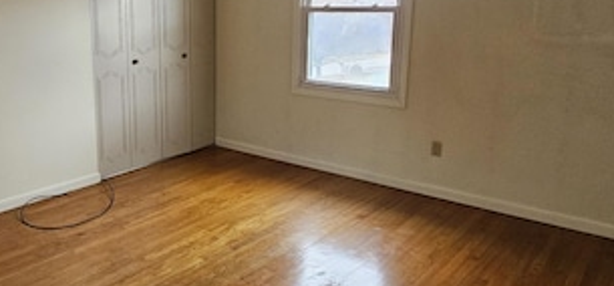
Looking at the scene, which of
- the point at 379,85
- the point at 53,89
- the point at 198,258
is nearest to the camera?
the point at 198,258

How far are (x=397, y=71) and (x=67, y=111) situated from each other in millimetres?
2440

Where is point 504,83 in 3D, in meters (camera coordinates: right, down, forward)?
(1.19, -0.39, 3.76)

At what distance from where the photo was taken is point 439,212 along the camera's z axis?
3880 millimetres

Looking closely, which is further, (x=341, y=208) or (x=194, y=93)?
(x=194, y=93)

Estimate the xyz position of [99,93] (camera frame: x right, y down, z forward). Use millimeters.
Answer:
(-1648, -388, 3939)

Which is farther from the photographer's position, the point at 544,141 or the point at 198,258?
the point at 544,141

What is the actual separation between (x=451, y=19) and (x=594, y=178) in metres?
1.26

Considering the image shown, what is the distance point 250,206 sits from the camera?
12.3ft

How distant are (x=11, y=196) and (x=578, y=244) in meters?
3.54

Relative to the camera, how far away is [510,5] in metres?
3.62

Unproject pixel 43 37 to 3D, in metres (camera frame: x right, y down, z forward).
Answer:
(-1.81, -0.73, 3.31)

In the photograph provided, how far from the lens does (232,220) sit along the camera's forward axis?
3.48 meters

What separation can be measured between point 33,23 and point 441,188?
3.09 meters

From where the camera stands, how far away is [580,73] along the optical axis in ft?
11.6

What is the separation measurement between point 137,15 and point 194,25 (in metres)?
0.66

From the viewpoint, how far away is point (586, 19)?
344cm

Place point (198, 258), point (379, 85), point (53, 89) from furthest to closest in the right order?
point (379, 85)
point (53, 89)
point (198, 258)

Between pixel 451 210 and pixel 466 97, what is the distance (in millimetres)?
765

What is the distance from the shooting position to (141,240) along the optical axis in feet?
10.1

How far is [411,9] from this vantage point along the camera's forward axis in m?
3.92

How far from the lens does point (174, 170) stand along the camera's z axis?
4.40m

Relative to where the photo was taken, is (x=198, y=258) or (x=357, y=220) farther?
(x=357, y=220)
